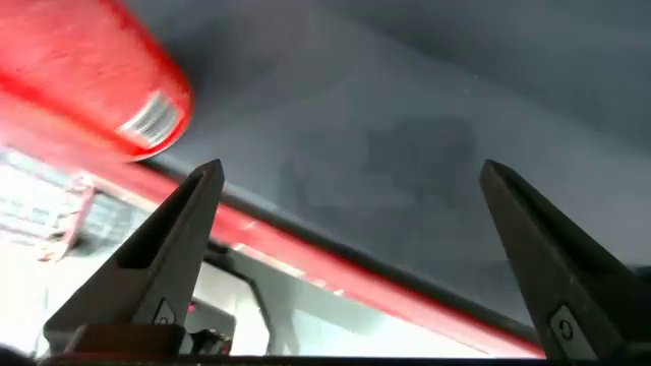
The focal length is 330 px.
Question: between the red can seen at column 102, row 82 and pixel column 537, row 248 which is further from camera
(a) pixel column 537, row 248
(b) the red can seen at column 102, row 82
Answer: (b)

